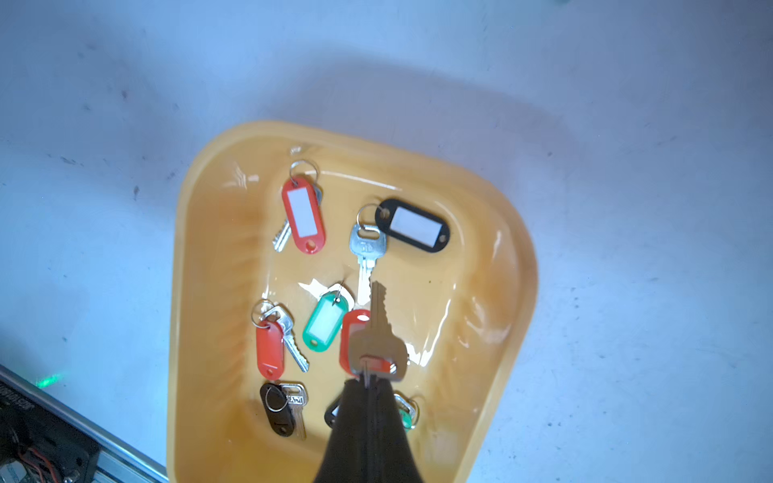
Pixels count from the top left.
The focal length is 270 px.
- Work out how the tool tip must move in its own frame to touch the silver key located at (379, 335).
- 1 mm right, then 11 mm up, then 15 mm forward
